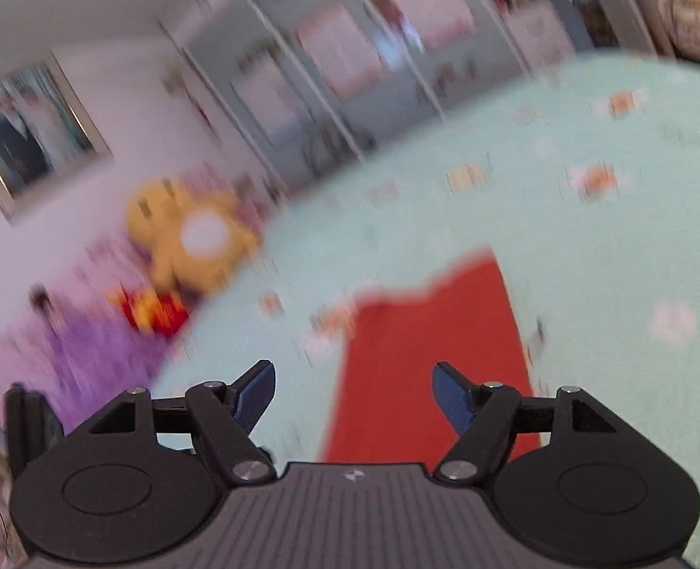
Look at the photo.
Prompt: Quick one: the point at (438,258) nearer the lens than the point at (231,253)? Reply YES or NO.
Response: YES

Prompt: Quick one: the point at (368,301) nearer the lens than the point at (314,22)? Reply YES or NO.
Response: YES

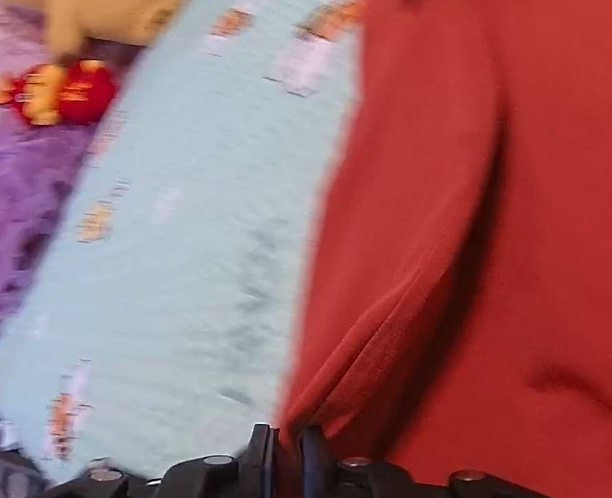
Prompt: Quick one: the point at (145,121) nearer the lens than the point at (262,341)? Reply YES or NO.
Response: NO

Prompt: Quick one: the point at (493,204) nearer the lens than the point at (191,431)? Reply YES or NO.
Response: YES

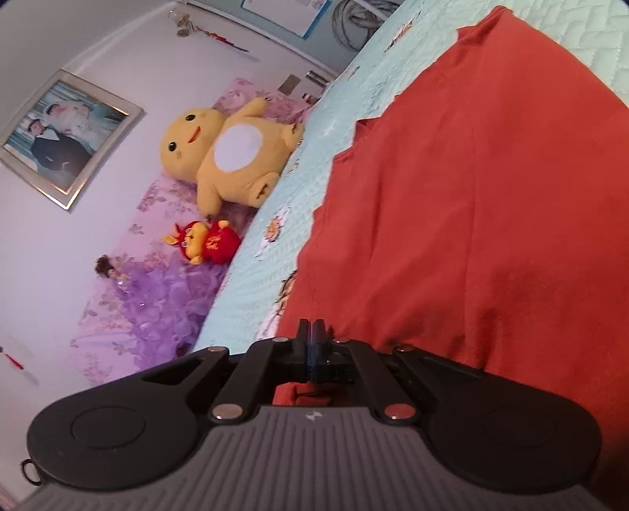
Prompt: Quick one: the point at (124,247) nearer the lens than the point at (182,50)? Reply YES or NO.
Response: YES

Prompt: Quick one: the point at (159,458) nearer the lens than the point at (138,244)? Reply YES or NO.
Response: YES

